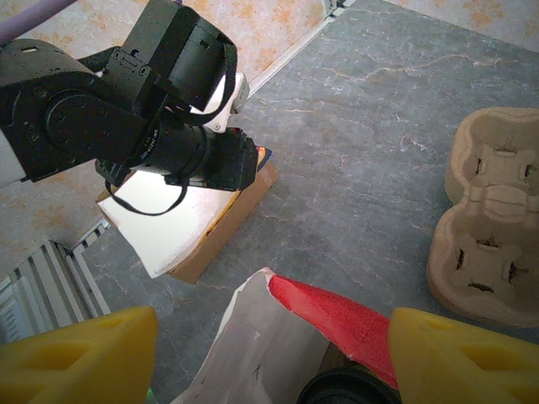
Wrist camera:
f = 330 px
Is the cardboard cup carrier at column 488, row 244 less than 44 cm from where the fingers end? yes
